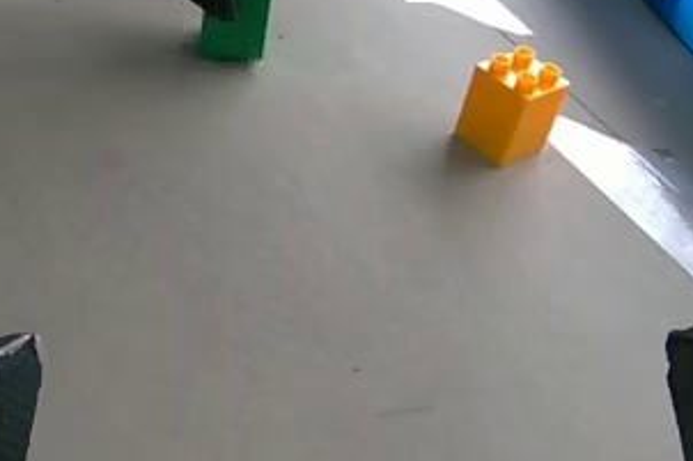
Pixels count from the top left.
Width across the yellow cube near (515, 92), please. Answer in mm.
That'd be about 37 mm.
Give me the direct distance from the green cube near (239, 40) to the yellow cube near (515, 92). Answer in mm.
That's roughly 126 mm.
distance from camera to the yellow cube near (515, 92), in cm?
About 36.2 cm.
